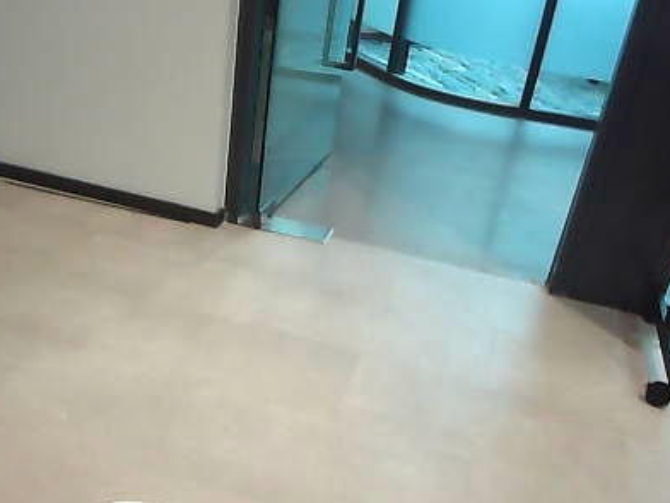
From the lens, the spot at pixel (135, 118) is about 2.56m away.
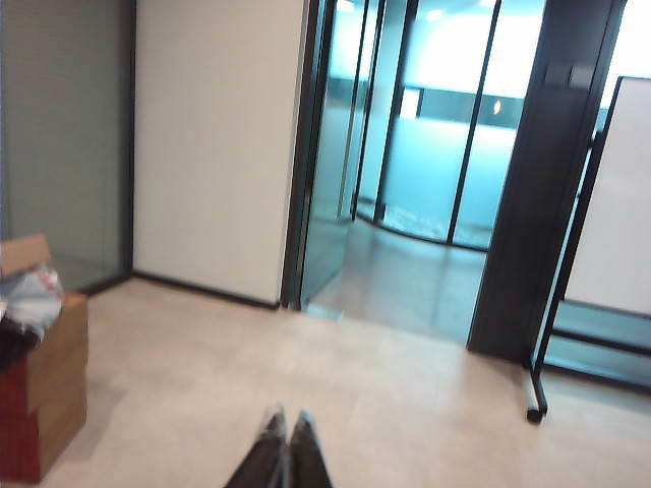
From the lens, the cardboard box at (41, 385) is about 1.28m away.
